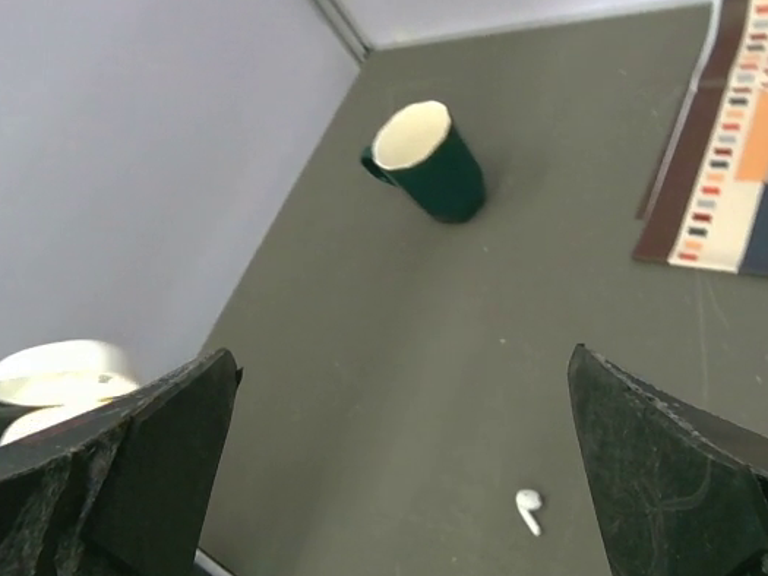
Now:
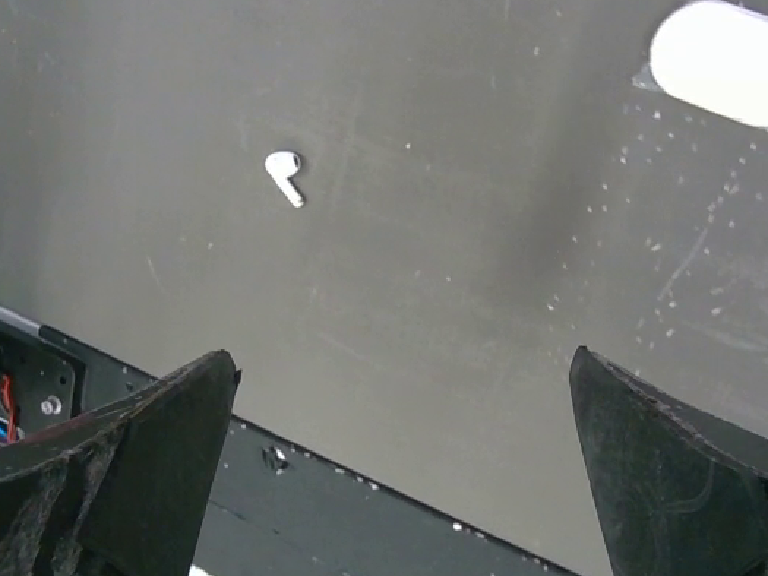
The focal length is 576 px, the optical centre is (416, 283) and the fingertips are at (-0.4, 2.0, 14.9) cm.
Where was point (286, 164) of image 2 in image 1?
[531, 500]
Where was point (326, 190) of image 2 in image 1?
[561, 523]
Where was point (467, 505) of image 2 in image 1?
out of view
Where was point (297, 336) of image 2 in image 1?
out of view
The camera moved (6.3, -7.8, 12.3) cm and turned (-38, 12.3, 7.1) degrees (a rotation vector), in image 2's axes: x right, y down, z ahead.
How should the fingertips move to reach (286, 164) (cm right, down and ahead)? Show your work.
In image 1: (531, 500)
Lens distortion: small
Without the rotation = (531, 500) rotated by (38, -12.3, -7.1) degrees = (402, 94)
Shift in x = 402 - 286 = 116 px
Pixels from centre = 402 - 416 = -14 px
Depth = (focal length × move right - pixels from centre × move ahead) / shift = (576 × 6.3 - (-14) × 12.3) / 116 = (3628.8 - (-172.2)) / 116 = 3801 / 116 = 32.8 cm
Right of the camera = (x - centre x) × depth / focal length = (286 - 416) × 32.8 / 576 = -7.4 cm
Down from the camera = (y - centre y) × depth / focal length = (164 - 283) × 32.8 / 576 = -6.8 cm
Offset = (right, down, depth) - fingertips = (-7.4, -6.8, 32.8) - (-0.4, 2.0, 14.9) = (-7.0, -8.8, 17.9) cm
Is that point where the fingertips would close? no
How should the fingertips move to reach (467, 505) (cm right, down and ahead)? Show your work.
In image 1: out of view, so can't triangulate
Estimated depth ≈ 32.1 cm
Right of the camera = (x - centre x) × depth / focal length = (467 - 416) × 32.1 / 576 = 2.8 cm
Down from the camera = (y - centre y) × depth / focal length = (505 - 283) × 32.1 / 576 = 12.4 cm
Offset = (right, down, depth) - fingertips = (2.8, 12.4, 32.1) - (-0.4, 2.0, 14.9) = (3.2, 10.4, 17.2) cm
Is that point where the fingertips would close? no
